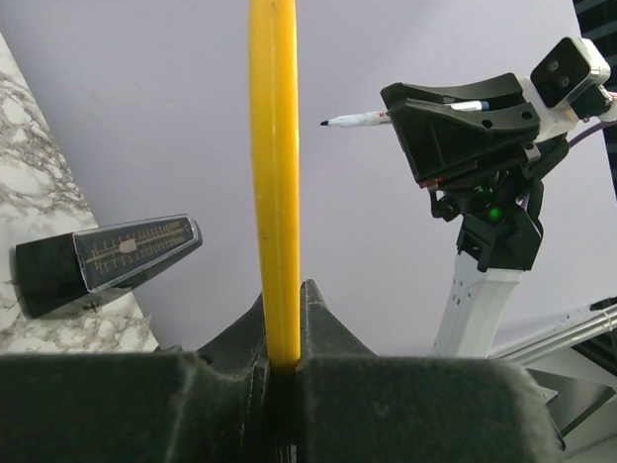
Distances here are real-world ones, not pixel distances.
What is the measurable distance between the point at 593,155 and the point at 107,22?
0.95 meters

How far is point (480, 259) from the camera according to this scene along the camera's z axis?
0.42 m

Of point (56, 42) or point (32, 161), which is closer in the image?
point (32, 161)

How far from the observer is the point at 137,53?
687mm

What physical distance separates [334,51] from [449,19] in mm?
220

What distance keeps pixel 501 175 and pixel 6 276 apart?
1.797 ft

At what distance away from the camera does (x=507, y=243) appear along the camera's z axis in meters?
0.40

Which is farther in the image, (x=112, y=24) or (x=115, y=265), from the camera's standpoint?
(x=112, y=24)

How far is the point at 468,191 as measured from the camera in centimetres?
37.7

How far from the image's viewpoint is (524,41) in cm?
71.9

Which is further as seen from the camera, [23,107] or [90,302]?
[23,107]

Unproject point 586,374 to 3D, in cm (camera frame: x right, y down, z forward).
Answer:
(182.8, 93.8, 248.8)

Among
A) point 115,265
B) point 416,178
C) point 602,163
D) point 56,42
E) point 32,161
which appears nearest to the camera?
point 416,178

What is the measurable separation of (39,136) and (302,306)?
0.67m

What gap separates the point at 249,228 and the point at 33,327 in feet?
1.29

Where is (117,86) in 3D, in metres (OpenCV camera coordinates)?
(-0.342, -0.259, 0.692)

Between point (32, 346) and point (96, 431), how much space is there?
1.656 ft

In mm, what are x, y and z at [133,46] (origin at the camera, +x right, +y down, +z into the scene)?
(-309, -328, 685)

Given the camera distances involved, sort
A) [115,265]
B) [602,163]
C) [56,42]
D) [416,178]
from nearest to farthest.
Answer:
[416,178] → [115,265] → [56,42] → [602,163]

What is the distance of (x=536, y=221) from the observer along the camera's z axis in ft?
1.31

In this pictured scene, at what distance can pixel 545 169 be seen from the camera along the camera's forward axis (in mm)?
396

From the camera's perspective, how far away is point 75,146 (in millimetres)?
696

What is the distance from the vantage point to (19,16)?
660 millimetres
